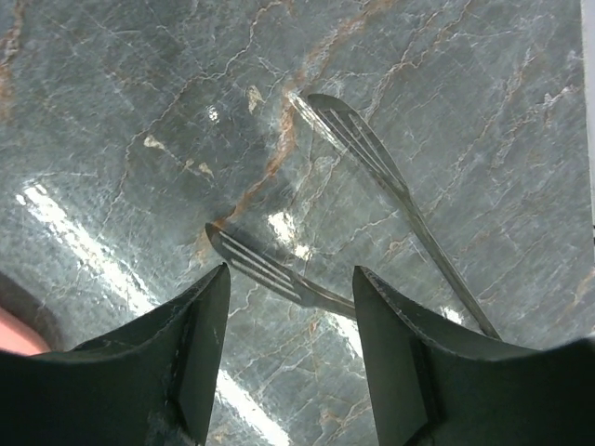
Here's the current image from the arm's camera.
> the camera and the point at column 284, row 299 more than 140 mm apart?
yes
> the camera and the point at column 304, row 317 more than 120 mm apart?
yes
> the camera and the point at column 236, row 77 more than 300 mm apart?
no
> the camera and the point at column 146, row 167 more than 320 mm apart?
no
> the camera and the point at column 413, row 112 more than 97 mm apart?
yes
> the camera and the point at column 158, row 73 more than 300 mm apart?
no
